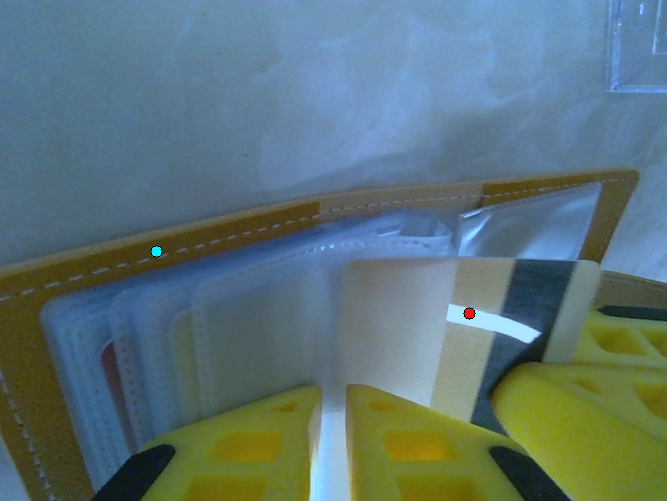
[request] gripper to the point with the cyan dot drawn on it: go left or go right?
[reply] Left.
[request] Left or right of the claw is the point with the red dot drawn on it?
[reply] Right.
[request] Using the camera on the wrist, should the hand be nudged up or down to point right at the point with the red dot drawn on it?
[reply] Up.
